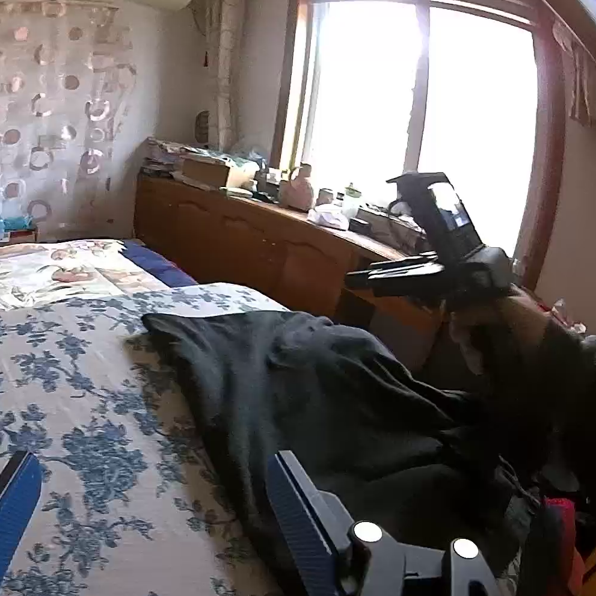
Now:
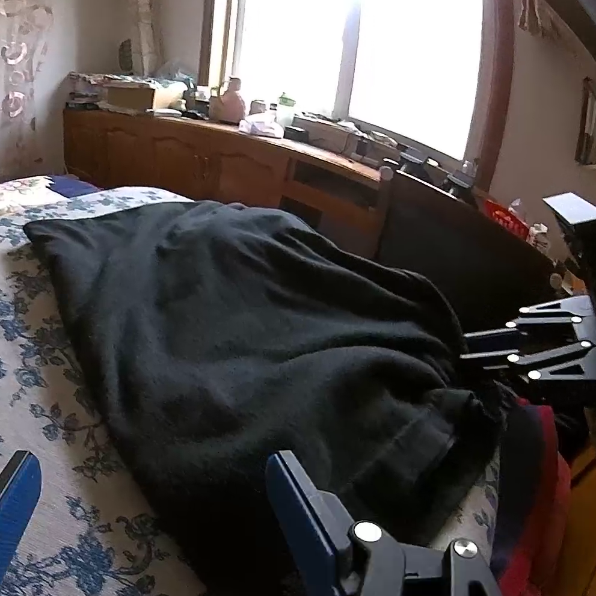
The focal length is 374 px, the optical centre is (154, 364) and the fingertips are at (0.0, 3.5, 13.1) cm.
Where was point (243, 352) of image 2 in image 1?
[341, 468]
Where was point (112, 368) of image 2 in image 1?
[247, 477]
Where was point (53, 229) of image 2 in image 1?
[172, 326]
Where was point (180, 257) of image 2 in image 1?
[290, 375]
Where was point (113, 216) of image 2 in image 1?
[222, 319]
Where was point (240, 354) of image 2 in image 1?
[339, 470]
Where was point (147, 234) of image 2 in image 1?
[259, 347]
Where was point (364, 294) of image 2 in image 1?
[432, 420]
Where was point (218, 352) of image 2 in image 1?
[323, 467]
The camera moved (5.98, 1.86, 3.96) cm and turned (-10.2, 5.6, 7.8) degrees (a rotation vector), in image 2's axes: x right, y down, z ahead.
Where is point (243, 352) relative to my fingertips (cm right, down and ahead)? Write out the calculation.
Same point in image 1: (341, 468)
Lens distortion: too large to triangulate
Depth by eye ~ 19.6 cm
Right of the camera ~ 4.8 cm
Down from the camera ~ -0.7 cm
Offset = (right, down, depth) - fingertips = (4.8, -0.7, 19.6) - (0.0, 3.5, 13.1) = (4.8, -4.2, 6.5) cm
Between the fingers? no
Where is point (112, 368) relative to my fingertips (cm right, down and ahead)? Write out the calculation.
Same point in image 1: (247, 477)
Lens distortion: small
Corrected for the turn = (247, 477) rotated by (10.2, -5.6, -7.8) degrees = (216, 396)
Shift in x = 216 - 112 = 104 px
Pixels from centre = 216 - 154 = 62 px
Depth = (focal length * move right - pixels from centre * move ahead) / shift = (374 * 5.98 - 62 * 3.96) / 104 = (2236.52 - 245.52) / 104 = 1991 / 104 = 19.1 cm
Right of the camera = (x - centre x) * depth / focal length = (112 - 154) * 19.1 / 374 = -2.1 cm
Down from the camera = (y - centre y) * depth / focal length = (368 - 364) * 19.1 / 374 = 0.2 cm
Offset = (right, down, depth) - fingertips = (-2.1, 0.2, 19.1) - (0.0, 3.5, 13.1) = (-2.1, -3.3, 6.0) cm
Between the fingers? no
